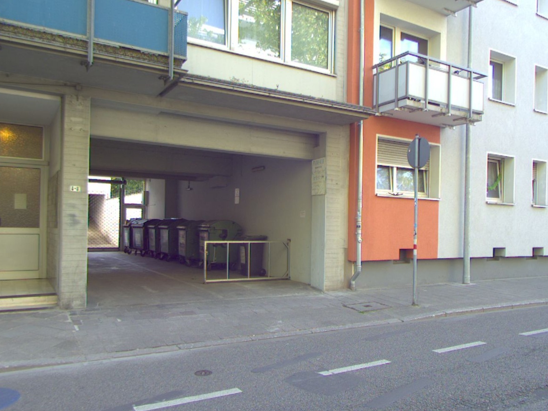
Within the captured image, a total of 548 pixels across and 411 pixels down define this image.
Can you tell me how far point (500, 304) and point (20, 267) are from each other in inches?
383

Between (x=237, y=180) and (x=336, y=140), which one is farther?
(x=237, y=180)

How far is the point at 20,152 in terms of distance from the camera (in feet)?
30.6

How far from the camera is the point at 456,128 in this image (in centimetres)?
1201

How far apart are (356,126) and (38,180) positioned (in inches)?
268

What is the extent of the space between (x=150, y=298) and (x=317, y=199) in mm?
4123

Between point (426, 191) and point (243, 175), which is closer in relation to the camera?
point (426, 191)

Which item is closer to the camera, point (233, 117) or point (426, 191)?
point (233, 117)

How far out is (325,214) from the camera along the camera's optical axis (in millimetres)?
10067

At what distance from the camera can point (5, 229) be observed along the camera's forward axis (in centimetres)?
918

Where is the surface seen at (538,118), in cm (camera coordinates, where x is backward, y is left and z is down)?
(-1399, -802, -253)

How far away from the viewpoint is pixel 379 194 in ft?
35.0

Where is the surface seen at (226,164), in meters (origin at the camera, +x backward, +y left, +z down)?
(-14.56, 1.51, -1.24)

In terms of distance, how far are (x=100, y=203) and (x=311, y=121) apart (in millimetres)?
24718

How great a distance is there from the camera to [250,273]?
39.8 ft

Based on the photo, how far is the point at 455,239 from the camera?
39.4 feet

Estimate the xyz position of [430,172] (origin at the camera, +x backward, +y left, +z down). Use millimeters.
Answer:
(-11771, -3994, -802)

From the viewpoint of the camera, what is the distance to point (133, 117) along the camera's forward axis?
855cm

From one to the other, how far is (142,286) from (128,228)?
10.8 metres

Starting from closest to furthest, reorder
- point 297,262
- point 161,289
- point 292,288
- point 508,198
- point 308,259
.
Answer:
point 161,289 < point 292,288 < point 308,259 < point 297,262 < point 508,198

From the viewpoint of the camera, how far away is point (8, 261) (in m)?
9.20

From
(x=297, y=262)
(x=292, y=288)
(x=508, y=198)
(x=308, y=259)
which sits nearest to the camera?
(x=292, y=288)

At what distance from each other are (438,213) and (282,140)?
452 cm
